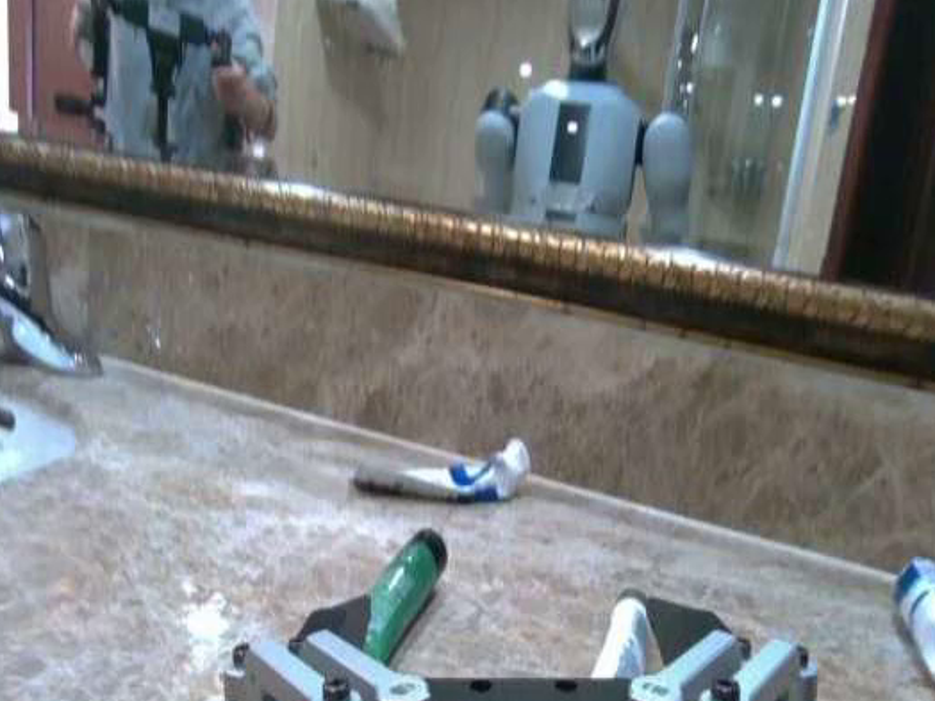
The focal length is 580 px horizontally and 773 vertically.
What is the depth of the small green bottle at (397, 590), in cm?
30.0
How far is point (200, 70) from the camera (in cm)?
157.1
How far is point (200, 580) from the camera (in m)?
0.31
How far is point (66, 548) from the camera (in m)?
0.32
